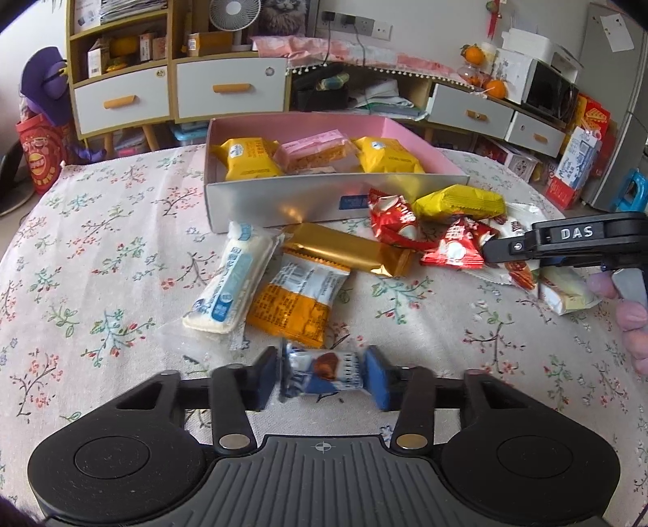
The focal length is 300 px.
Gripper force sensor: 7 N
> The small blue-and-white wrapped candy at 320,371 closer than point 378,43?
Yep.
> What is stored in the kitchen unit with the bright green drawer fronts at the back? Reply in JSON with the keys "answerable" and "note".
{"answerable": false, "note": "The drawer fronts at the back are white, not bright green, and they are closed, so their contents can't be seen."}
> Estimate the distance from the camera to point 282,68.
802 mm.
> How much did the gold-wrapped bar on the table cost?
The photo doesn't show a price, so I can't tell what it cost.
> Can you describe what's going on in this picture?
A black gripper is positioned over a table with a floral cloth, where wrapped snacks lie in and around an open box, with drawers, a microwave and a fridge in the background.
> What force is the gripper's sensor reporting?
7 N
> quick check: the pink-lined box at 284,203 or point 89,185 closer to cam?
The pink-lined box at 284,203.
